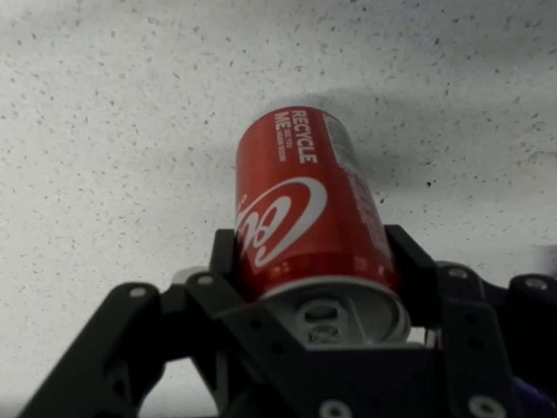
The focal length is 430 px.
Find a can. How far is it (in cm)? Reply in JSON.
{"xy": [317, 271], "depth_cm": 11.6}
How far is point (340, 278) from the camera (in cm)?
11.4
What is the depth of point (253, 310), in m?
0.100
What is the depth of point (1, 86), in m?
0.221
